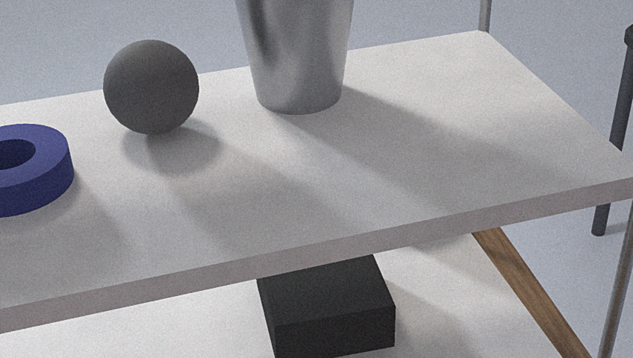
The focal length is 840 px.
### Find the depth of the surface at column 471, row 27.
266.1 centimetres

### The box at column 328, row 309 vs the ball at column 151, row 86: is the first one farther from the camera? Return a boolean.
true

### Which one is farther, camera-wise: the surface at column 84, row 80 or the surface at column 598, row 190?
the surface at column 84, row 80

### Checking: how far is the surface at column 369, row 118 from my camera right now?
52.5 centimetres

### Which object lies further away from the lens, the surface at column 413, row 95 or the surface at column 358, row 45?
the surface at column 358, row 45

